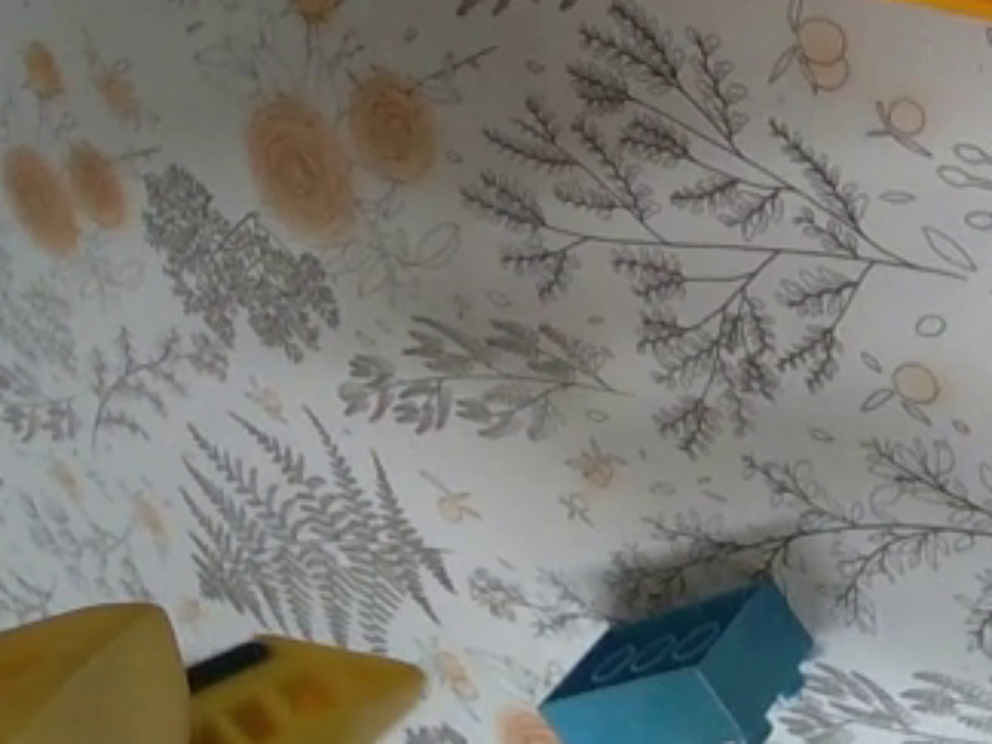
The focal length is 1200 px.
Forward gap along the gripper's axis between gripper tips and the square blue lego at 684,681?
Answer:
Around 4.7 in to go.
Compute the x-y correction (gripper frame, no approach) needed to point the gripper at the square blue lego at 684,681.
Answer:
Shift 0.3 in right and 5.2 in down.
